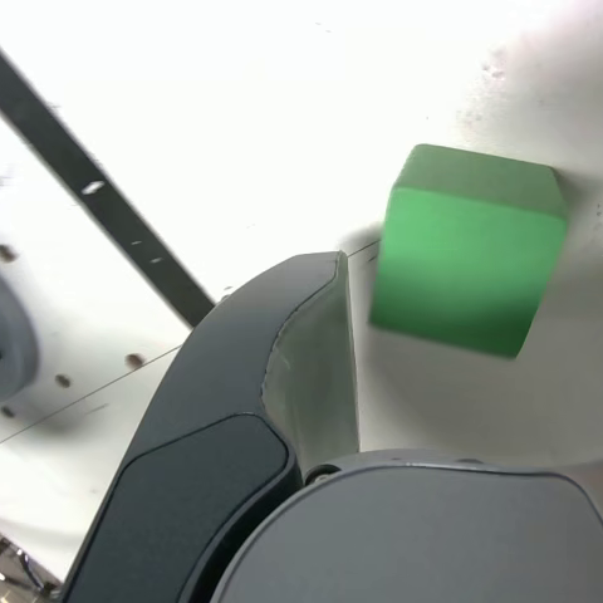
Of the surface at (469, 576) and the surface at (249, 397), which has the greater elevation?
surface at (469, 576)
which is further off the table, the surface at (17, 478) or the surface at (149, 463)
surface at (149, 463)
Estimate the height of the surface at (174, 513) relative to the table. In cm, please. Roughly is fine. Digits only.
11
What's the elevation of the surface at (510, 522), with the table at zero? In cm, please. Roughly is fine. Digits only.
11
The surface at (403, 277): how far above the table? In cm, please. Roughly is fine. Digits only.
4
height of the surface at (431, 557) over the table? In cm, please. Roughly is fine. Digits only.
12
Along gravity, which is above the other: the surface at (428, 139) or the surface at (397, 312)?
surface at (397, 312)
